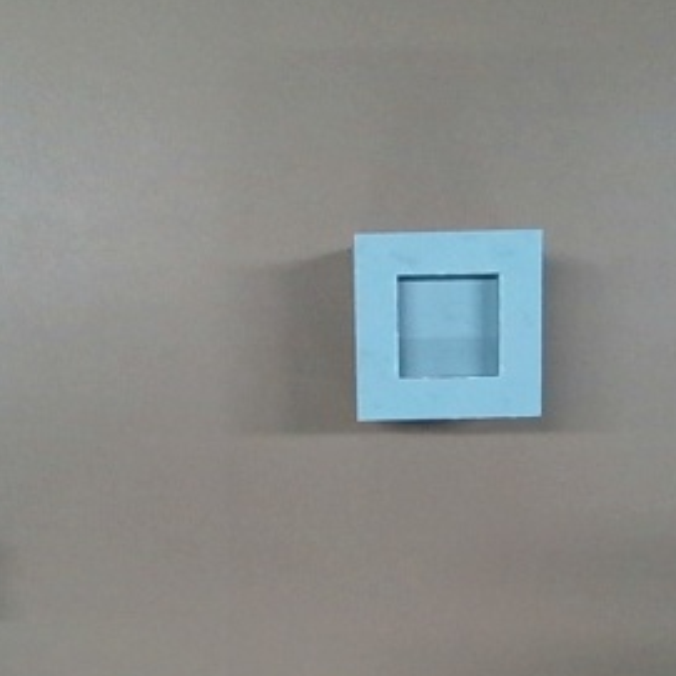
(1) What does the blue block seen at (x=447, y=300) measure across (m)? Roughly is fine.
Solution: 0.09
